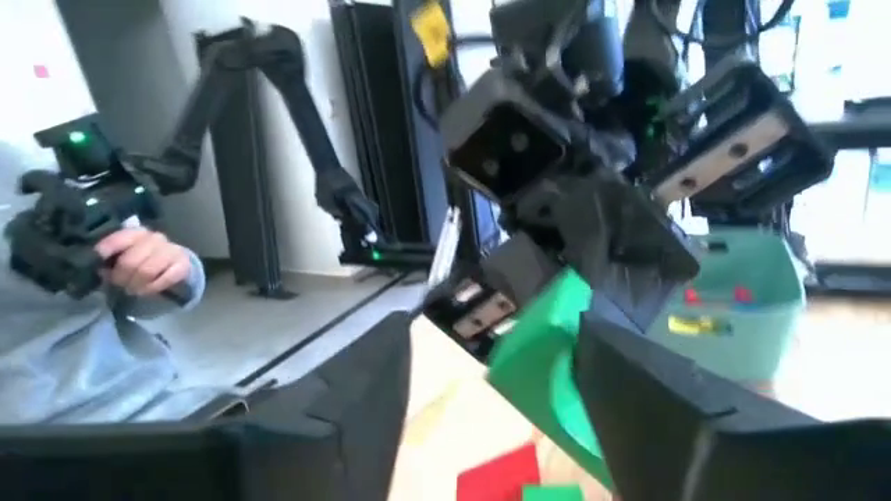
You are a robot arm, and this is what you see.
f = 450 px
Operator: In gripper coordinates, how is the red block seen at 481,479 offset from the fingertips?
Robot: Right 0.8cm, down 21.1cm, forward 15.0cm.
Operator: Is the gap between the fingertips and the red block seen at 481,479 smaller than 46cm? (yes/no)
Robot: Yes.
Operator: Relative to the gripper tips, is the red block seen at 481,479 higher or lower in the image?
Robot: Lower.
